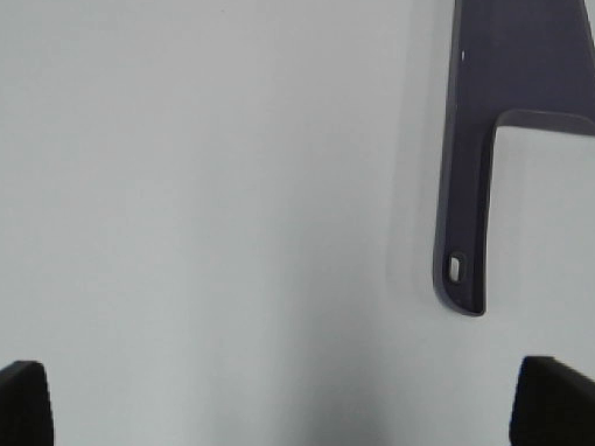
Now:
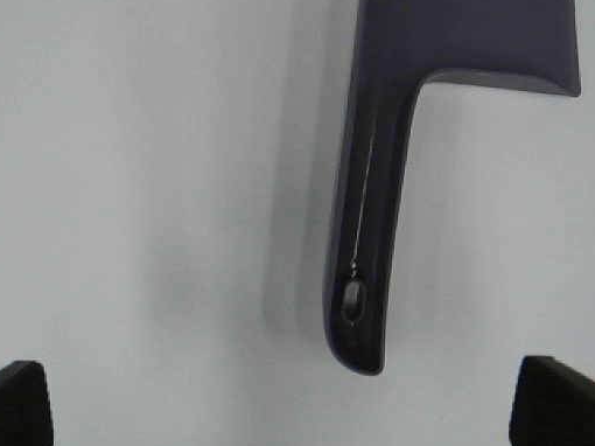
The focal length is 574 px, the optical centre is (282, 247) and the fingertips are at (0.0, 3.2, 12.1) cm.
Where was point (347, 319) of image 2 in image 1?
[452, 279]
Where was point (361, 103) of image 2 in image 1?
[455, 138]
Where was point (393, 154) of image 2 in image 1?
[481, 171]
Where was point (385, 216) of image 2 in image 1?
[478, 213]
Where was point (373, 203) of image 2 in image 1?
[469, 201]
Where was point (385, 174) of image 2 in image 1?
[475, 184]
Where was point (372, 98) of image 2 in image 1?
[462, 131]
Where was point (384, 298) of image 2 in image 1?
[482, 267]
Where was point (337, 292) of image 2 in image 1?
[445, 262]
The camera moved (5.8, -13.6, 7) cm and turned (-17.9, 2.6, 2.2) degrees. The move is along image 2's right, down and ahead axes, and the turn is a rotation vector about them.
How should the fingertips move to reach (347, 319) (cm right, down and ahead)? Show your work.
Match in image 1: (452, 279)
Lens distortion: small
Without the rotation = (452, 279) rotated by (17.9, -2.6, -2.2) degrees = (427, 91)
Parallax in y = 91 - 319 = -228 px
Pixels from centre = 91 - 247 = -156 px
Depth = (focal length * move down - pixels from centre * move ahead) / parallax = (574 * (-13.6) - (-156) * 7) / (-228) = (-7806.4 - (-1092)) / (-228) = -6714.4 / (-228) = 29.4 cm
Right of the camera = (x - centre x) * depth / focal length = (347 - 282) * 29.4 / 574 = 3.3 cm
Down from the camera = (y - centre y) * depth / focal length = (319 - 247) * 29.4 / 574 = 3.7 cm
From the fingertips = (right, down, depth) - fingertips = (3.3, 3.7, 29.4) - (0.0, 3.2, 12.1) = (3.3, 0.5, 17.3) cm
Between the fingers? no
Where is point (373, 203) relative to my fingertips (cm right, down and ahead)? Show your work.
Match in image 1: (469, 201)
Lens distortion: small
Without the rotation = (469, 201) rotated by (17.9, -2.6, -2.2) degrees = (448, 4)
Parallax in y = 4 - 203 = -199 px
Pixels from centre = 4 - 247 = -243 px
Depth = (focal length * move down - pixels from centre * move ahead) / parallax = (574 * (-13.6) - (-243) * 7) / (-199) = (-7806.4 - (-1701)) / (-199) = -6105.4 / (-199) = 30.7 cm
Right of the camera = (x - centre x) * depth / focal length = (373 - 282) * 30.7 / 574 = 4.9 cm
Down from the camera = (y - centre y) * depth / focal length = (203 - 247) * 30.7 / 574 = -2.4 cm
From the fingertips = (right, down, depth) - fingertips = (4.9, -2.4, 30.7) - (0.0, 3.2, 12.1) = (4.9, -5.6, 18.6) cm
Between the fingers? no
